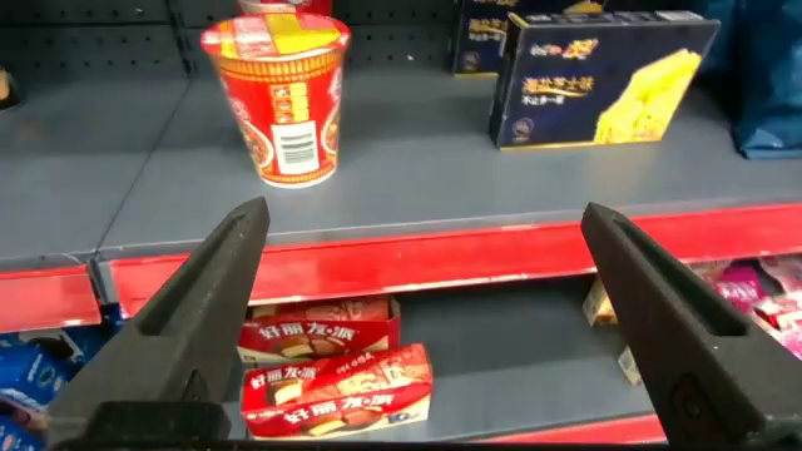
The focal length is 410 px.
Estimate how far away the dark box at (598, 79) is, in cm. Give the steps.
Physical span ≈ 16.3 cm
Opposite edges: (498, 82), (691, 78)
Span in the image = sqrt((691 - 498)^2 + (82 - 78)^2) = 193 px
Distance = focal length * physical span / span in the image = 410 * 16.3 / 193 = 34.6 cm
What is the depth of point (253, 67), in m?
0.248
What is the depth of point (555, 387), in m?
0.632
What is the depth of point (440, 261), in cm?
29.1
